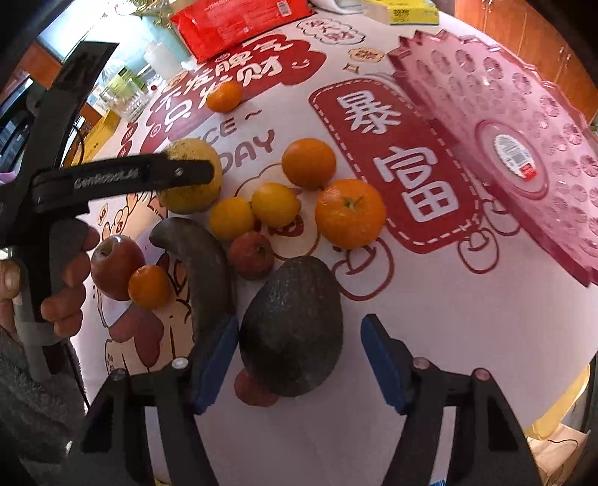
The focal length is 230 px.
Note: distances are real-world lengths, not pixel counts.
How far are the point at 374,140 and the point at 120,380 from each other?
0.755ft

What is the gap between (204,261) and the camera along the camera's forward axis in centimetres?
15.3

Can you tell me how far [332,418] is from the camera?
130 millimetres

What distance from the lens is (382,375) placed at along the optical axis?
79 mm

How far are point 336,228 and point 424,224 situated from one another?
0.231 feet

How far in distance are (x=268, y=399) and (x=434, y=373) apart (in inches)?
4.04

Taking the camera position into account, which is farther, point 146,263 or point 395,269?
point 146,263

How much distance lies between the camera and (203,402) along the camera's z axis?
0.198ft

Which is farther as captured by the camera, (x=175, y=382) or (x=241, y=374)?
(x=241, y=374)

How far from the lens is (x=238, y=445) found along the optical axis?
0.14 m

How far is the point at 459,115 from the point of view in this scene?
145mm

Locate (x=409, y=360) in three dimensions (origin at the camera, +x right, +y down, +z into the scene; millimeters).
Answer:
(43, 40, 75)

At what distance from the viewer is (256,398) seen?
0.404 feet

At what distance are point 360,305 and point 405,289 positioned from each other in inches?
1.28

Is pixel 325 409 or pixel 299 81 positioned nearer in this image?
pixel 325 409

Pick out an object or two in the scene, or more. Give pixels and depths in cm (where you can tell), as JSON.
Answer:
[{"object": "dark green avocado", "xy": [292, 329], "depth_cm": 10.2}, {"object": "red apple", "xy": [115, 269], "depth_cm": 16.0}, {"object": "dark curved banana", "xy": [202, 261], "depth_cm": 15.3}, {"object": "pink plastic tray", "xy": [523, 149]}, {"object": "small red fruit", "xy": [251, 254], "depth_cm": 14.8}]

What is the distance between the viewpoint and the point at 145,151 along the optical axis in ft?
0.90

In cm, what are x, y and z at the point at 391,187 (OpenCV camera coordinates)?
(7.1, -5.4, 16.0)
